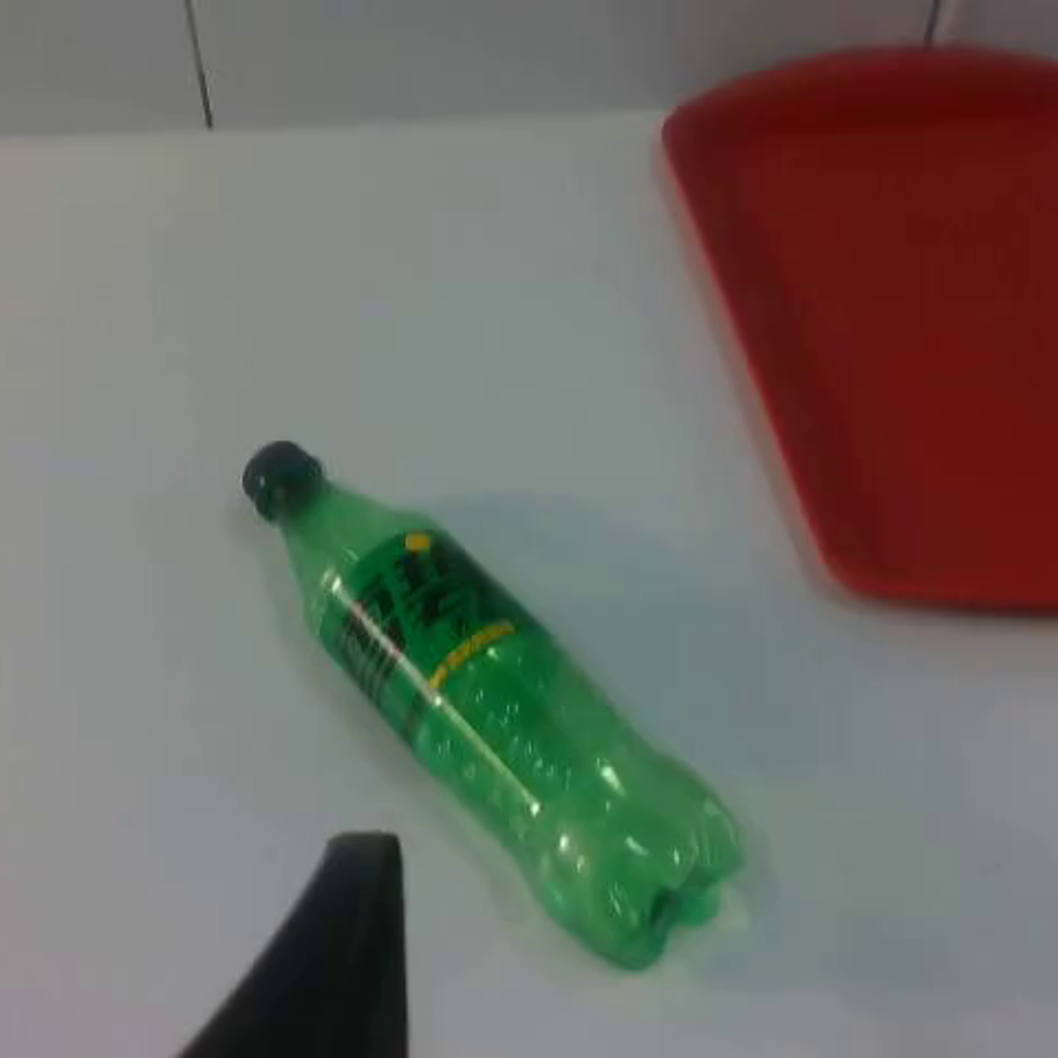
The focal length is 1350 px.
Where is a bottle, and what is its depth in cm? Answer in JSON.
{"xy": [622, 843], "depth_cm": 40.0}
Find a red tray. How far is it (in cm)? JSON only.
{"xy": [911, 214], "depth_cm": 67.6}
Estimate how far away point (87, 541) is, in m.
0.54
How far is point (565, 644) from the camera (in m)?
0.50
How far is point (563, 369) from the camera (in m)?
0.60
